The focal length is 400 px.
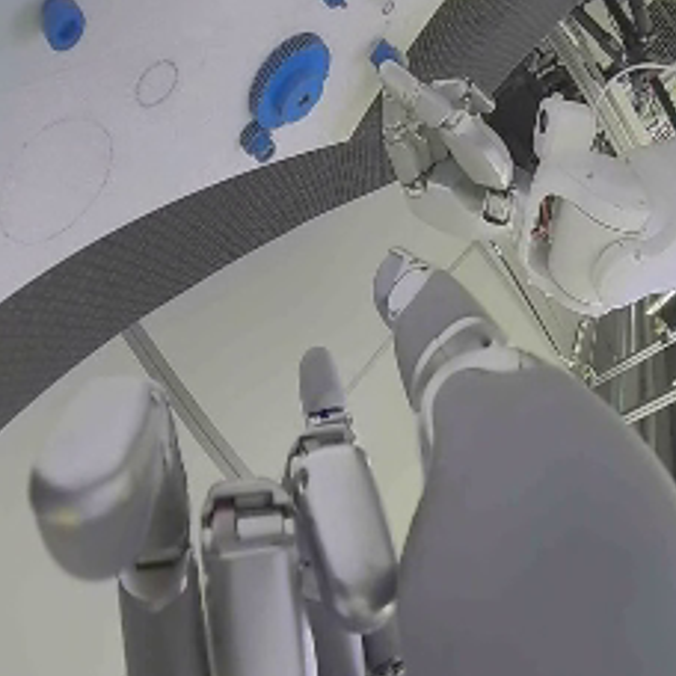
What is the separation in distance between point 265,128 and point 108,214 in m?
0.12

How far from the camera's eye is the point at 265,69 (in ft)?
0.85

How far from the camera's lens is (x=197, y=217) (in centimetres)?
36.8

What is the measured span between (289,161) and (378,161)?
0.746ft

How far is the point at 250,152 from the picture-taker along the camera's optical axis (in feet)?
1.01

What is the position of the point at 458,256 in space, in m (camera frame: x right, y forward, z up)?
(0.420, 1.401, 0.243)

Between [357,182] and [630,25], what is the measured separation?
59.9 cm

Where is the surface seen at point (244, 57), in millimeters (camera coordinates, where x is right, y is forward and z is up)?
(-65, 243, 143)

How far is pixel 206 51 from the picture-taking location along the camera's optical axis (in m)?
0.21

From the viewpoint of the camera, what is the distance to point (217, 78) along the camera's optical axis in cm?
24.1

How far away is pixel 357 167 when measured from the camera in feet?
1.86

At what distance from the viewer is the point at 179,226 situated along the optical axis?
35.4 cm

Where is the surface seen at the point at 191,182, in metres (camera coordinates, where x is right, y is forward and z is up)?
(-0.116, 0.309, 0.099)

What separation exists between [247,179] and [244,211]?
5.2 centimetres

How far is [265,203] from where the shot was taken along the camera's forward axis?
454mm

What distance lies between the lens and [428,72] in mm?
448
